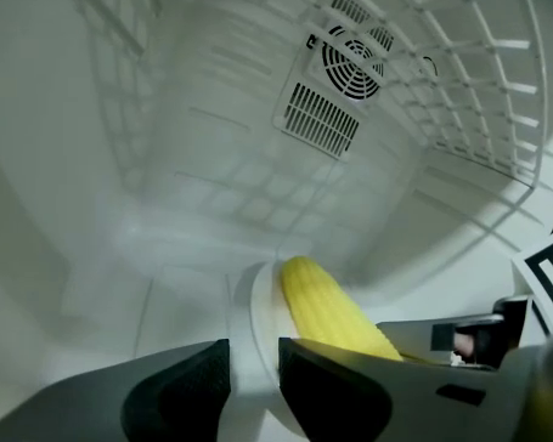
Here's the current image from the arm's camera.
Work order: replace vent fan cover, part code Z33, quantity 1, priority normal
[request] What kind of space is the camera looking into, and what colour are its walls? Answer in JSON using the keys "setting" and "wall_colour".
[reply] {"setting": "inside of a fridge or freezer", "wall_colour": "white"}
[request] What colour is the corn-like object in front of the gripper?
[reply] Yellow
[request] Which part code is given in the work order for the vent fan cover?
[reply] Z33
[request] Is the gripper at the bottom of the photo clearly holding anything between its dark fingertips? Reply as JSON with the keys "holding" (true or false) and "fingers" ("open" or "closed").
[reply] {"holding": false, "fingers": "open"}
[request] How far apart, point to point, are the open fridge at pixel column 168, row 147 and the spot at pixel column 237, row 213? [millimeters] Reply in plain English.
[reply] The distance is about 98 mm.
